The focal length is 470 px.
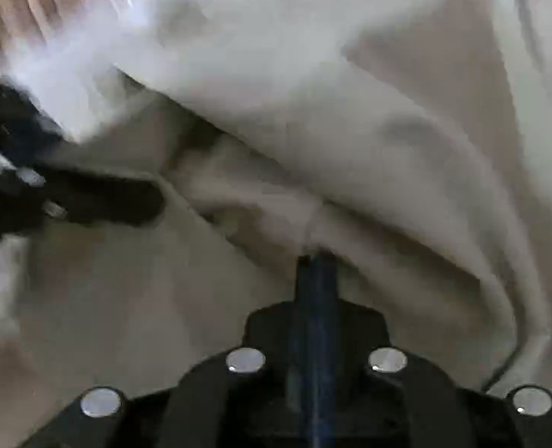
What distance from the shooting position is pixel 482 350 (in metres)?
0.118

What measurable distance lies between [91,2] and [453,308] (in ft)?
4.353

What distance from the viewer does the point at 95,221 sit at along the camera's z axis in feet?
0.540

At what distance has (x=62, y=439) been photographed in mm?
63

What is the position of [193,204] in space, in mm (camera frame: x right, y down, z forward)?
(-28, -6, 159)

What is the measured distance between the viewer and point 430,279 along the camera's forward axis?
12.5cm

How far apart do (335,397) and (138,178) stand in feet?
0.361

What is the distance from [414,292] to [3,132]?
15.1 cm

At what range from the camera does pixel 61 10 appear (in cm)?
124.9

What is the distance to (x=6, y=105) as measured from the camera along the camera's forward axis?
0.509ft

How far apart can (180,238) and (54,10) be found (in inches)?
57.37

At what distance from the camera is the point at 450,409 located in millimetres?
68

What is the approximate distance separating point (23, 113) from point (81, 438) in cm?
13.6

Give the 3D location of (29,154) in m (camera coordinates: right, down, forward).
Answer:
(-0.089, -0.022, 0.149)

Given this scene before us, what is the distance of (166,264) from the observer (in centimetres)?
15.3

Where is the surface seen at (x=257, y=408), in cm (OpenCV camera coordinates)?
(-0.4, 3.3, 7.8)

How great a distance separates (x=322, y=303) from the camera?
0.335 ft
